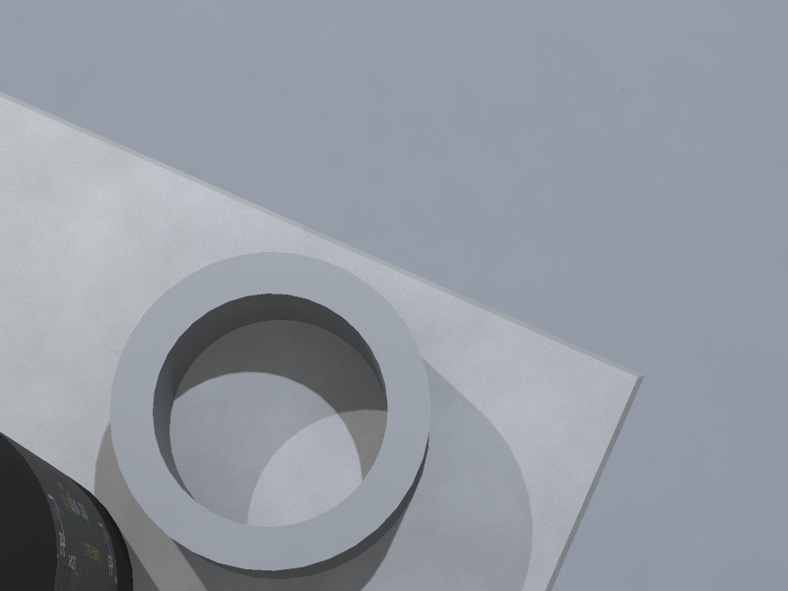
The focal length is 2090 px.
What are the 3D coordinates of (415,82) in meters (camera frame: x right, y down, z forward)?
(0.014, -0.143, 1.396)

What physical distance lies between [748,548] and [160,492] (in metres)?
0.738

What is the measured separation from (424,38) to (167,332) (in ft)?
2.465

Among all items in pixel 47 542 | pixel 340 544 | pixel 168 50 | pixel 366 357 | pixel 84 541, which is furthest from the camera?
pixel 168 50

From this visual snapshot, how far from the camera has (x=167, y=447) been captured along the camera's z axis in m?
0.709

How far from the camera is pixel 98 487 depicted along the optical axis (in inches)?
28.26

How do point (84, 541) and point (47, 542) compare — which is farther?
point (84, 541)

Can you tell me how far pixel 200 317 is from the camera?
68.0 cm

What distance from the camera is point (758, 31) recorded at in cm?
140.1

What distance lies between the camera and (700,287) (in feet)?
4.487

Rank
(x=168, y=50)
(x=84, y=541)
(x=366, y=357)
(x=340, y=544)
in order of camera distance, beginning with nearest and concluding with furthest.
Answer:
(x=84, y=541) → (x=340, y=544) → (x=366, y=357) → (x=168, y=50)

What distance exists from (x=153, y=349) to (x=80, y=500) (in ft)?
0.204

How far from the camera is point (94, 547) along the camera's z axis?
62.9 centimetres

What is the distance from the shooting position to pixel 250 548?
26.21 inches

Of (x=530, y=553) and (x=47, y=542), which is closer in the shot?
(x=47, y=542)

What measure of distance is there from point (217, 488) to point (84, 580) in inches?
4.62

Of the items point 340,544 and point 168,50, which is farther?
point 168,50

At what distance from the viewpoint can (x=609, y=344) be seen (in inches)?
53.58

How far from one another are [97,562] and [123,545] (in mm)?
75

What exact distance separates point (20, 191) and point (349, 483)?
0.156 metres

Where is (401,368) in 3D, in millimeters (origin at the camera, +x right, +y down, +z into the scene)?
(2, 24, 676)

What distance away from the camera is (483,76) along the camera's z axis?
139.6 centimetres

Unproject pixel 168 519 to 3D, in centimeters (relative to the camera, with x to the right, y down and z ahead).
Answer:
(-7.2, 7.2, 66.8)
